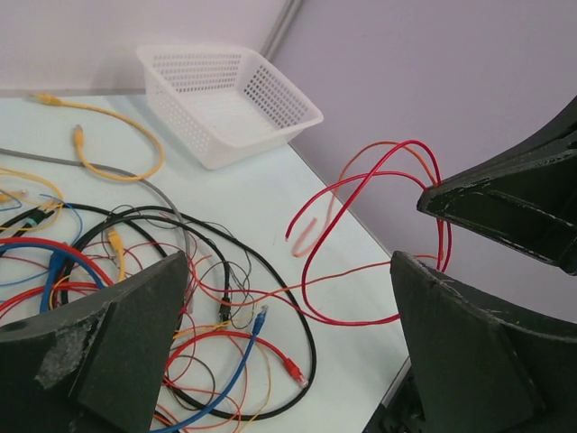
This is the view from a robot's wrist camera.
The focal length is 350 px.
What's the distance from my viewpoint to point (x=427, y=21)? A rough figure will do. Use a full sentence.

The image puts point (x=427, y=21) at a depth of 675 mm.

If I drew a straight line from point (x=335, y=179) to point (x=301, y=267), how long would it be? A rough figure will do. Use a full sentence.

The vector from point (x=335, y=179) to point (x=301, y=267) has a length of 346 mm.

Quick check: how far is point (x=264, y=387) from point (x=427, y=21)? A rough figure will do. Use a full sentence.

The 3D distance between point (x=264, y=387) and point (x=427, y=21) comes to 706 mm.

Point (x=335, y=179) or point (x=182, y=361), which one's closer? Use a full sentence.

Comparing point (x=182, y=361) and point (x=335, y=179), the smaller distance from the camera belongs to point (x=182, y=361).

